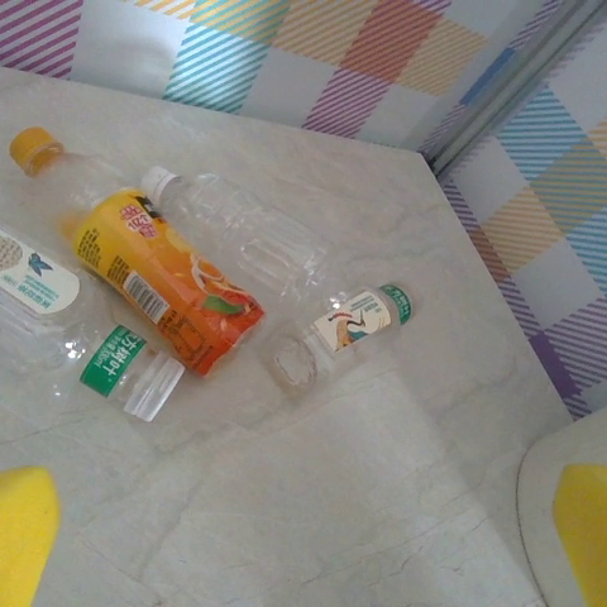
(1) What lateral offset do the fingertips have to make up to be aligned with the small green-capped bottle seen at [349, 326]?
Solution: right: 35 mm
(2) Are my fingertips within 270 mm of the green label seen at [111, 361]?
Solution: yep
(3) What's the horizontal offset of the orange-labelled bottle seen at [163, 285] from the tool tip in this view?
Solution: left: 86 mm
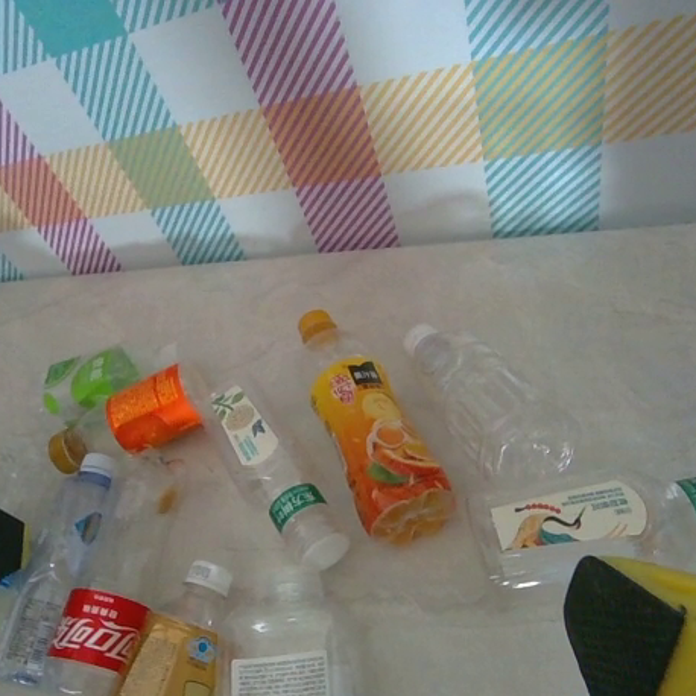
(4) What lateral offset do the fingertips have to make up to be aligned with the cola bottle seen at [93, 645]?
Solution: left: 114 mm
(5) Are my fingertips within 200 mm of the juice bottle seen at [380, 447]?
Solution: nope
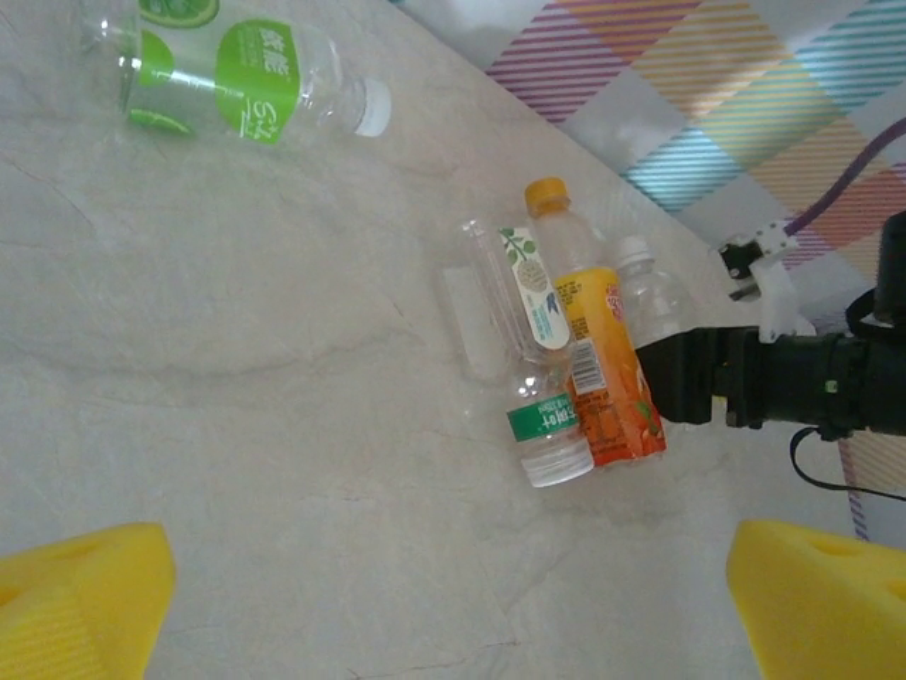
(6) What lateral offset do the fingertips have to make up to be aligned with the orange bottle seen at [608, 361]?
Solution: right: 101 mm
